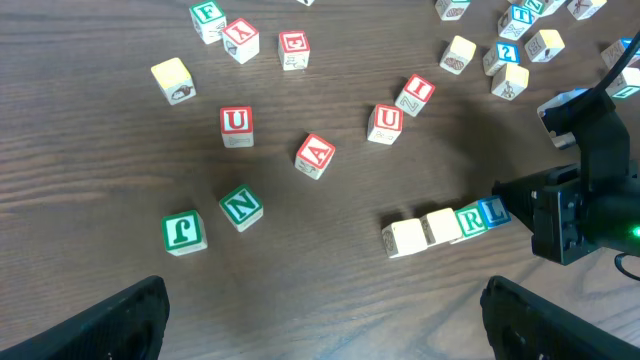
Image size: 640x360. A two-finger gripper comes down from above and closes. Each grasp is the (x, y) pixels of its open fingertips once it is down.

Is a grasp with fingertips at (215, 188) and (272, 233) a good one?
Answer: Yes

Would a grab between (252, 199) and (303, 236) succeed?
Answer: No

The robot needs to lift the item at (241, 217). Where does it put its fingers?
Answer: [[219, 227], [265, 196]]

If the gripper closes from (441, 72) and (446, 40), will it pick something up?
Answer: Yes

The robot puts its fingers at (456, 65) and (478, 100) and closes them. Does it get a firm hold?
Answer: No

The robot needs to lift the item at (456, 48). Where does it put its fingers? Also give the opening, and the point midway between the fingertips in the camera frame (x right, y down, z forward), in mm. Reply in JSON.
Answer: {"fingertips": [[434, 51], [471, 68]], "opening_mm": 54, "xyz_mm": [173, -159, 426]}

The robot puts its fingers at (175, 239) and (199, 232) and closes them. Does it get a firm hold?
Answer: No

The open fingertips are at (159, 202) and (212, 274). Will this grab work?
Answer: Yes

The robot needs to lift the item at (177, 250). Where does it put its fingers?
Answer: [[157, 243], [217, 229]]

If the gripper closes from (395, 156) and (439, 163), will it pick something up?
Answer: No

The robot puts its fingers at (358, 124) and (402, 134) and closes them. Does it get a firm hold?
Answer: Yes

